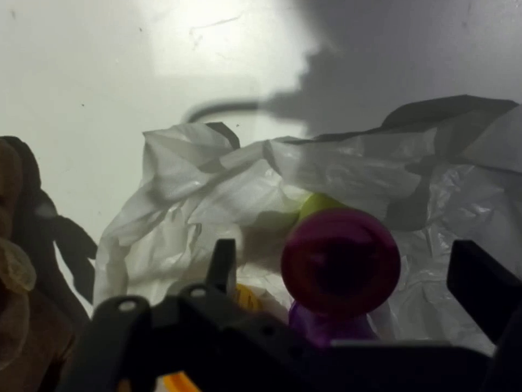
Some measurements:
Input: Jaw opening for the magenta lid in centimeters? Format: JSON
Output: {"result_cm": 5.0}
